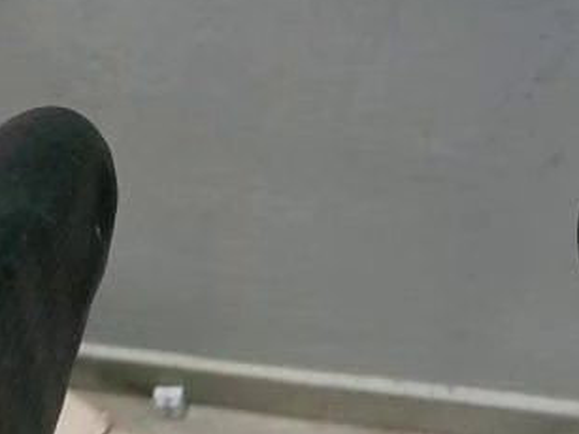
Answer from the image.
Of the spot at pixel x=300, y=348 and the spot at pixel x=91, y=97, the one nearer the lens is the spot at pixel x=91, y=97.
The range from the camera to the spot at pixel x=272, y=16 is 24.9 inches.
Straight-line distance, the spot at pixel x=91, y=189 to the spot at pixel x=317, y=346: 32.3 inches.
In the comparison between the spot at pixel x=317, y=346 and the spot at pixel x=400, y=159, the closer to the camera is the spot at pixel x=400, y=159.
